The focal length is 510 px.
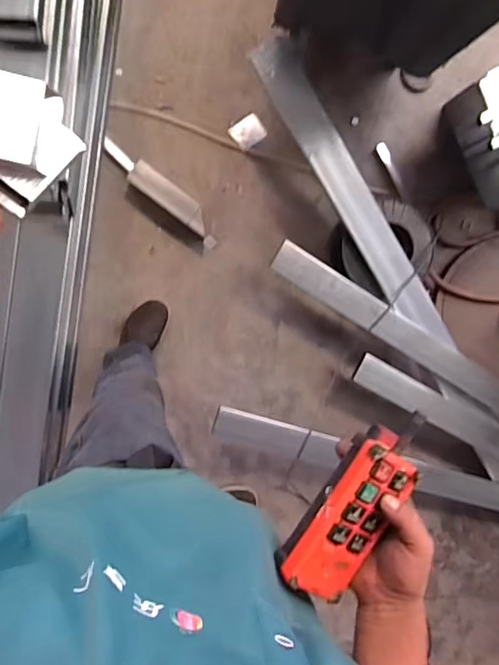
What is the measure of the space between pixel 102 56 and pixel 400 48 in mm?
899

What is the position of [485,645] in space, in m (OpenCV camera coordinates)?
(0.746, 0.990, 1.610)

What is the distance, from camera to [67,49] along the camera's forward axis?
758 millimetres

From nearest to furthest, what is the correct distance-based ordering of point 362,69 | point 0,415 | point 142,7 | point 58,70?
point 58,70 → point 0,415 → point 142,7 → point 362,69

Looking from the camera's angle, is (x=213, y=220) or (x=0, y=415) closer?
(x=0, y=415)

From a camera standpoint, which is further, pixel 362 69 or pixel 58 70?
pixel 362 69

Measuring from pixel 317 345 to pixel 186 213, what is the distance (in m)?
0.512

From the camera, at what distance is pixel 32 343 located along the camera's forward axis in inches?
37.78

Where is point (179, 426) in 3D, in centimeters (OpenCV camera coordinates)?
(-19.4, 26.0, 141.4)

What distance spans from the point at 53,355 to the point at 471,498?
127.3 centimetres

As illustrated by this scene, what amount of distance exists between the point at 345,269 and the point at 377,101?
52.4cm

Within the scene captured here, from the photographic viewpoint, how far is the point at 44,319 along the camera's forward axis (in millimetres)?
952

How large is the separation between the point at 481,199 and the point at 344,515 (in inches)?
44.30

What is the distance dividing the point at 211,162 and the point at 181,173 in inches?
3.51

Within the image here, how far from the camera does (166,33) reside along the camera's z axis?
1333mm

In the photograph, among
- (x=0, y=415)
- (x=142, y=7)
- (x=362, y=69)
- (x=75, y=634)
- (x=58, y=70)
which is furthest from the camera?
(x=362, y=69)

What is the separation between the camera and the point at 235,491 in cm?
145.1

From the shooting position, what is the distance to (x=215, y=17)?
1348 millimetres

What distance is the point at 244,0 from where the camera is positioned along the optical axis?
4.437ft

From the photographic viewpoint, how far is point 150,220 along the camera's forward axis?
4.568 ft

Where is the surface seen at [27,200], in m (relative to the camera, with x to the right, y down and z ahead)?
(-0.247, -0.146, 0.567)

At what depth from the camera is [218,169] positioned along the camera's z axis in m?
1.400

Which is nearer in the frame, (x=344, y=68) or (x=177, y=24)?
(x=177, y=24)
